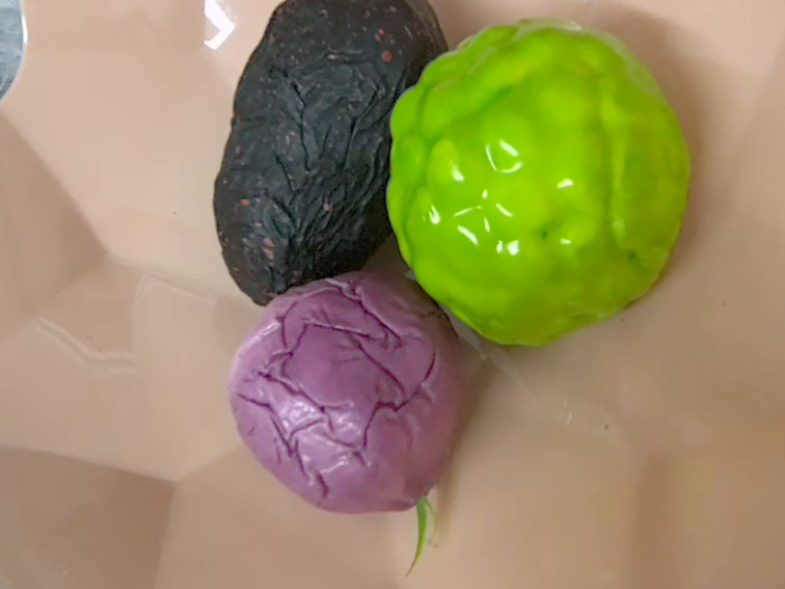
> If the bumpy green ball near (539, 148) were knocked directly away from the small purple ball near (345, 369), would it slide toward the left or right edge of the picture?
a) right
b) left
a
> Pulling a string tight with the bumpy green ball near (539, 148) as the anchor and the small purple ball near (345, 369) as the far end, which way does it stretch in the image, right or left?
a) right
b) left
b
